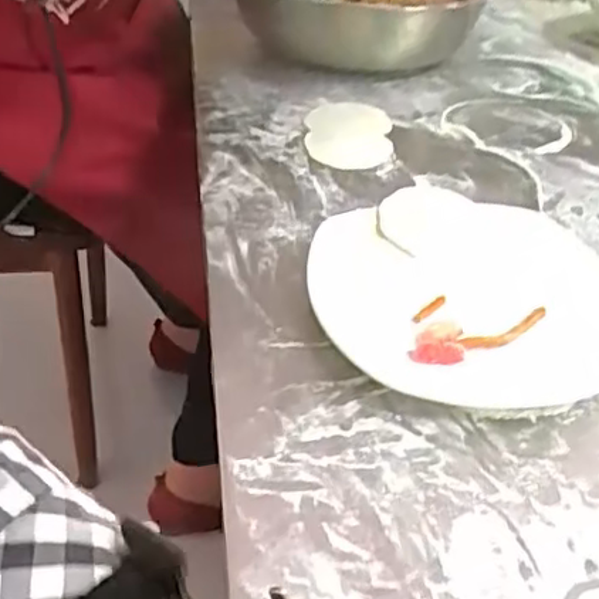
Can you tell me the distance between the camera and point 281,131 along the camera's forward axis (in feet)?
2.197

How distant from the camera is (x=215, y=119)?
677mm

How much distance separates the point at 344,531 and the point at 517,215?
27.0 centimetres

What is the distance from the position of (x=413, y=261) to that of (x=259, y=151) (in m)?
0.191

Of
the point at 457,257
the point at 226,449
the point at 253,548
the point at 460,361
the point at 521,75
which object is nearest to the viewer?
the point at 253,548

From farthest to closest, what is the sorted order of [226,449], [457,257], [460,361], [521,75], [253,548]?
[521,75]
[457,257]
[460,361]
[226,449]
[253,548]

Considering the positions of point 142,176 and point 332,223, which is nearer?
point 332,223

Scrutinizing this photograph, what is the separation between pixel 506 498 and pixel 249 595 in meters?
0.126

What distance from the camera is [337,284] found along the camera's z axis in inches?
18.68

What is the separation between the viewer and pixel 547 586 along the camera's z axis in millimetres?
342

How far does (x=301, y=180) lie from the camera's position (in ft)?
1.986

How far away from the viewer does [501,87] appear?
77.6 cm

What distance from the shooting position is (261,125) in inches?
26.34

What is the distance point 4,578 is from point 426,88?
65.2 cm

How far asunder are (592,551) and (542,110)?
476mm

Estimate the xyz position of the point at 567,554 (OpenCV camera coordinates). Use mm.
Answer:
(115, 109, 354)

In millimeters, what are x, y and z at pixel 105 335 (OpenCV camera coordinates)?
(-330, 61, 1400)

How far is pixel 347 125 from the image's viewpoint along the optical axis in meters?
0.678

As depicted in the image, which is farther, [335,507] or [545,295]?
[545,295]

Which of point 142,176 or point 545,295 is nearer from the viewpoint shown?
point 545,295

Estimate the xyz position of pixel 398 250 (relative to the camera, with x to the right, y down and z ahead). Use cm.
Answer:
(6.2, -3.1, 51.4)

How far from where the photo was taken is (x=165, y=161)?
2.599 feet

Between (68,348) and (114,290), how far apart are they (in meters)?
0.372
